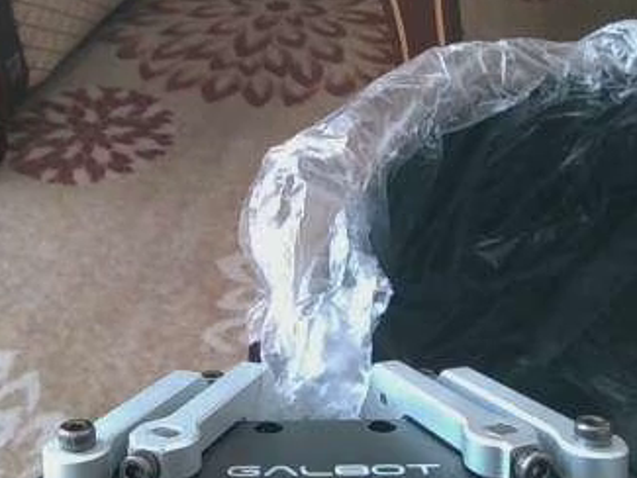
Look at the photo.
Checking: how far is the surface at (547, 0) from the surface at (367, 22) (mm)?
305 millimeters.

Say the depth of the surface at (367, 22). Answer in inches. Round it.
47 inches.

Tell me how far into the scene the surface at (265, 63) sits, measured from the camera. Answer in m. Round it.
1.10 meters.

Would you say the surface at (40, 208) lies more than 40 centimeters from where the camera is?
Yep.

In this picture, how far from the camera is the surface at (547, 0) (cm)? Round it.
125 centimeters.

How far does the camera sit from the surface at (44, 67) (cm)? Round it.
96 centimeters.

